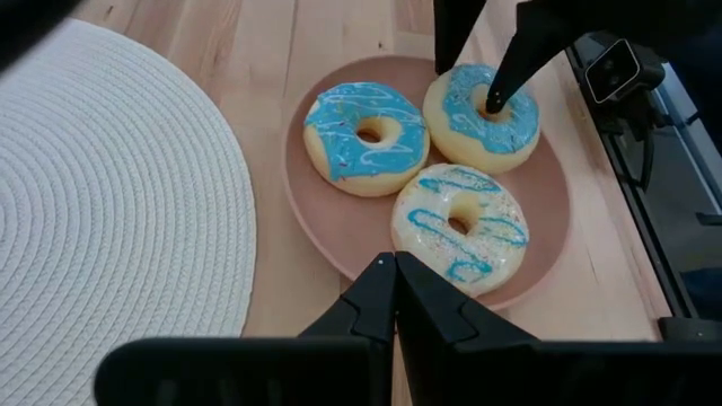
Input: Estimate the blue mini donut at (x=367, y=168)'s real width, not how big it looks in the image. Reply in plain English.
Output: From the image, the width of the blue mini donut at (x=367, y=168) is estimated at 78 mm.
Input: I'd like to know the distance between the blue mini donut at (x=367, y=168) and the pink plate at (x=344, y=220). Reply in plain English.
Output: A straight line from the blue mini donut at (x=367, y=168) to the pink plate at (x=344, y=220) would be 34 mm long.
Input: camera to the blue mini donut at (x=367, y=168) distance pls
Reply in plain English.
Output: The estimated depth of the blue mini donut at (x=367, y=168) from the camera is 219 mm.
